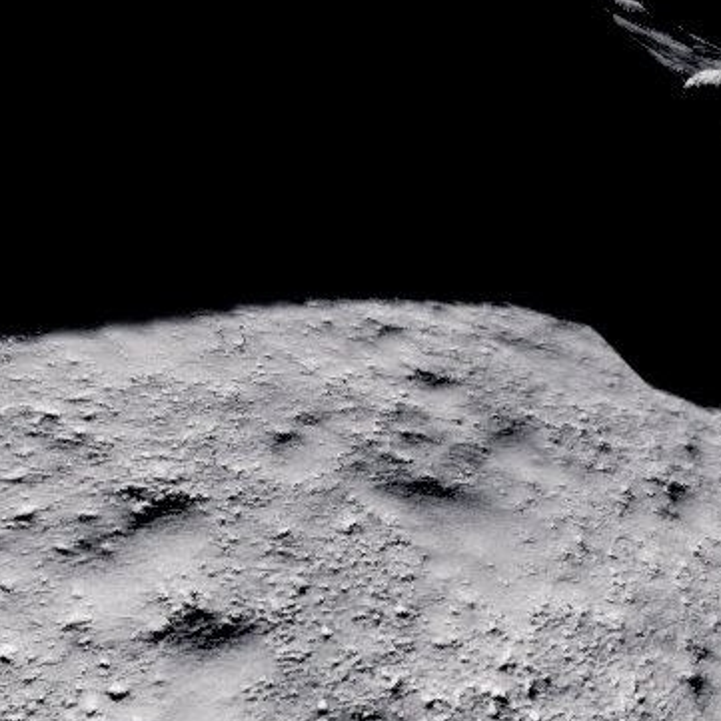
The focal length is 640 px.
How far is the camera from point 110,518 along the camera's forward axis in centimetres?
496

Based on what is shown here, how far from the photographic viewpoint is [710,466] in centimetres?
828

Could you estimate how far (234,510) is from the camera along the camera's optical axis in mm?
5313

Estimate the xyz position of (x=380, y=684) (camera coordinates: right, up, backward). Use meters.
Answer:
(0.17, -2.18, -4.45)

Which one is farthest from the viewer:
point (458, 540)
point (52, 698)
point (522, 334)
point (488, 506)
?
point (522, 334)

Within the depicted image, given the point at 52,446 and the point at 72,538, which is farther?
the point at 52,446

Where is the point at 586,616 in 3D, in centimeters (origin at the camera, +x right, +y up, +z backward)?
(197, -221, -542)

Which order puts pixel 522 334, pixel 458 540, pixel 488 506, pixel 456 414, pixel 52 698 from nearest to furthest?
pixel 52 698 → pixel 458 540 → pixel 488 506 → pixel 456 414 → pixel 522 334

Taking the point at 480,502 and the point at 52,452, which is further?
the point at 480,502

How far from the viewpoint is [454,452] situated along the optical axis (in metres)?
6.75

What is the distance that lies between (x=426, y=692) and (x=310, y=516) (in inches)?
64.5

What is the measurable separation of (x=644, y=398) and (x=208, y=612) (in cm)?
727

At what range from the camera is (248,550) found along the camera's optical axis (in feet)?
16.5

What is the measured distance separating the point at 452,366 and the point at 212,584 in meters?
4.39

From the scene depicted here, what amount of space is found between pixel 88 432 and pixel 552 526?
4283 mm

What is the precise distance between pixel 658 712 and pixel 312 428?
377cm

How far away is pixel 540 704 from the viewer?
4.62 m

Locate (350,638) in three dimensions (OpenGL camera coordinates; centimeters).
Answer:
(-3, -196, -468)

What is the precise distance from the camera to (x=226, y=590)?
472 centimetres

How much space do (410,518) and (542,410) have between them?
303 cm

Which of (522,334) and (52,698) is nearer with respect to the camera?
(52,698)

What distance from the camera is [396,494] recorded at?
599cm

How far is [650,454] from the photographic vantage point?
8.00 m
